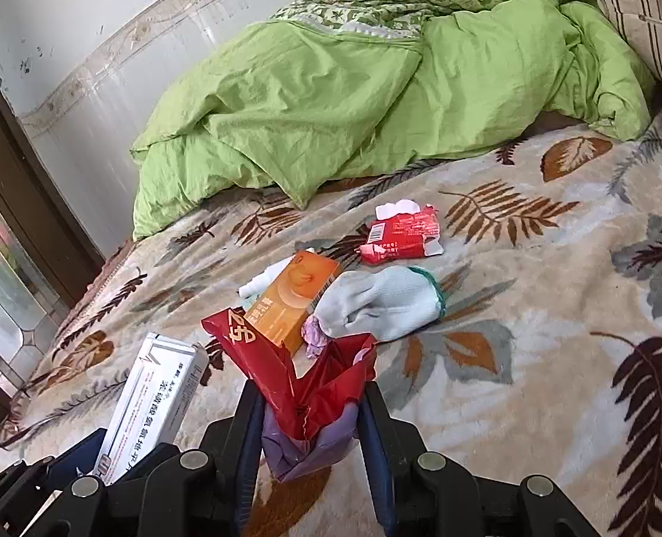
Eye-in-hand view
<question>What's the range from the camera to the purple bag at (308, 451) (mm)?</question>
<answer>101</answer>
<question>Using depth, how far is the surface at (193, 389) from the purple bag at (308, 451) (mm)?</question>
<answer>110</answer>
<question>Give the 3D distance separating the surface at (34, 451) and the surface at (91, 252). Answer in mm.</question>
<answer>894</answer>
